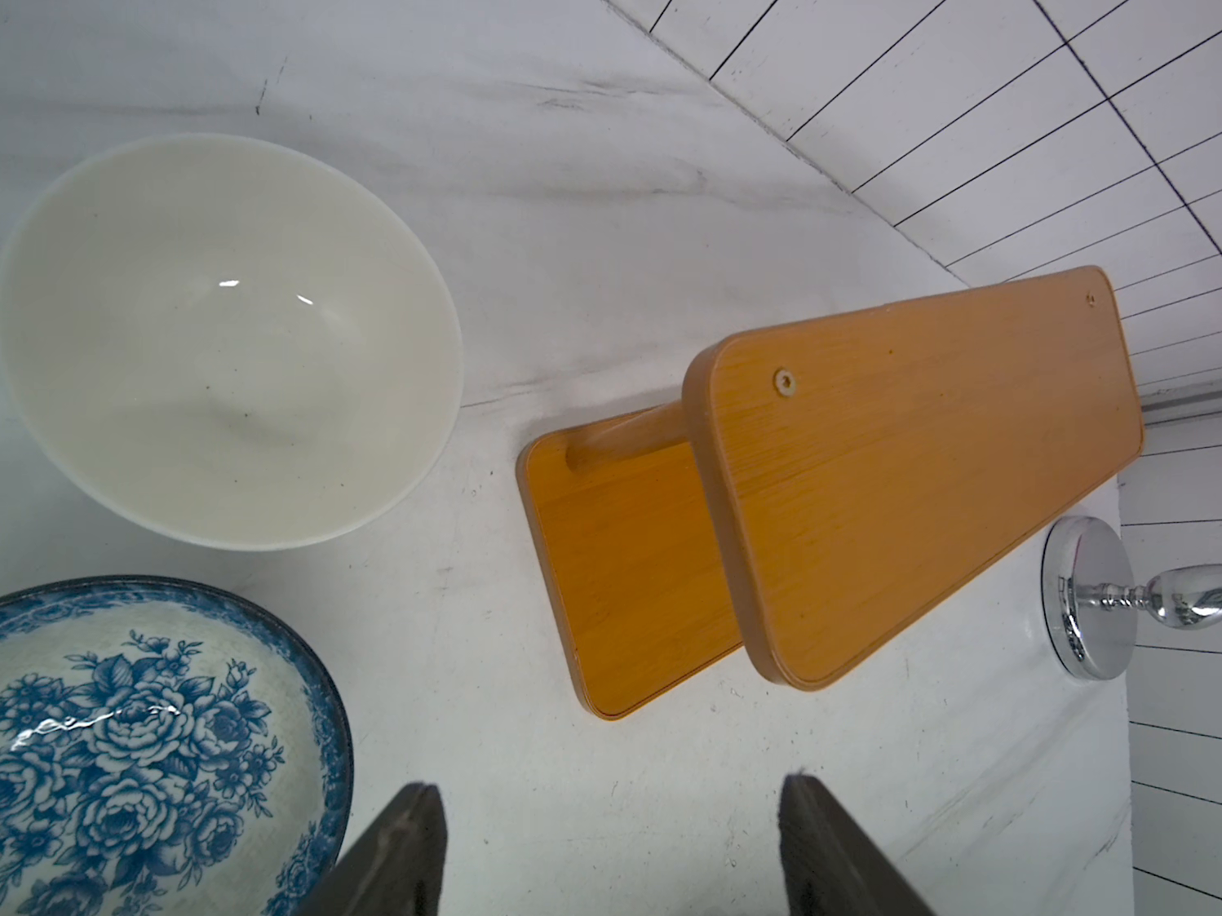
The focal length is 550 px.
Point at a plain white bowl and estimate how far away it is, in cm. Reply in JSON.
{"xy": [229, 332], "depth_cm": 21.1}
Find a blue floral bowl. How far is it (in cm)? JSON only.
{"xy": [72, 787], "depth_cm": 17.1}
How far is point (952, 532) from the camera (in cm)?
18.8
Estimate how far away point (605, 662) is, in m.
0.27
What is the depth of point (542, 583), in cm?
26.8
